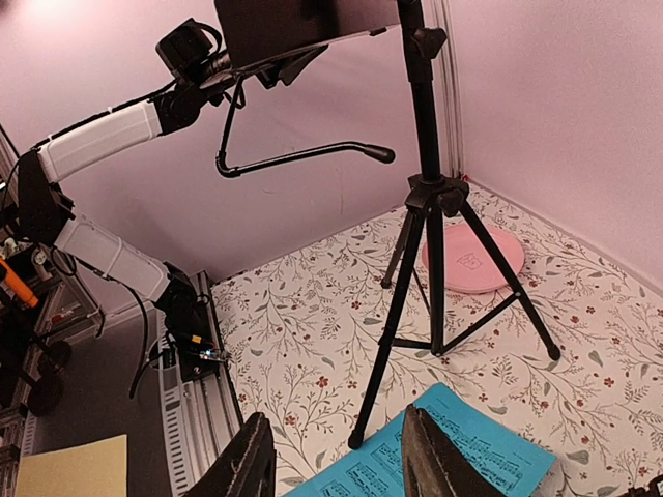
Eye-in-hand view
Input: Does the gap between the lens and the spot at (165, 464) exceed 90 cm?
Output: No.
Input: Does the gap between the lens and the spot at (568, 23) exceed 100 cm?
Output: No.
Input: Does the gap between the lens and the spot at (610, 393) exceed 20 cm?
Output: Yes.
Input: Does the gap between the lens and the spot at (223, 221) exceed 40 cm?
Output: Yes.
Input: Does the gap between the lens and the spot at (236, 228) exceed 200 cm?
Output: No.
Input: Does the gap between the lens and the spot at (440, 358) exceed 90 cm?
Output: No.
